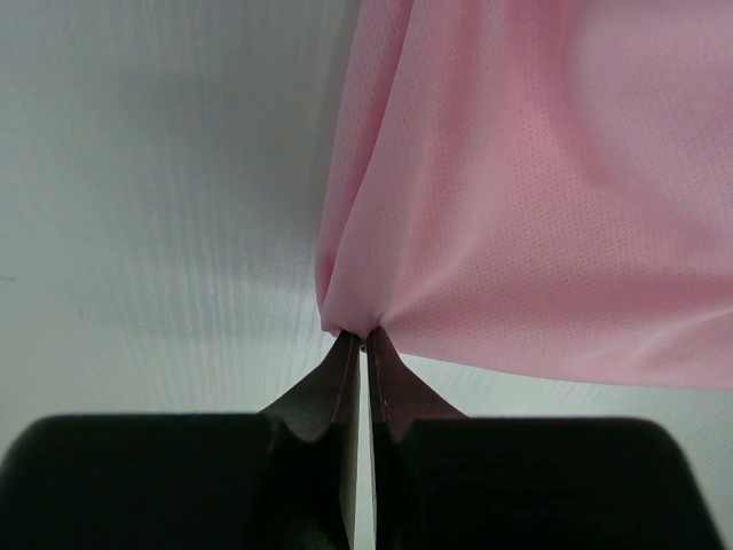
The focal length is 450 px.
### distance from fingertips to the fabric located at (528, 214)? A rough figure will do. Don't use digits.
seven centimetres

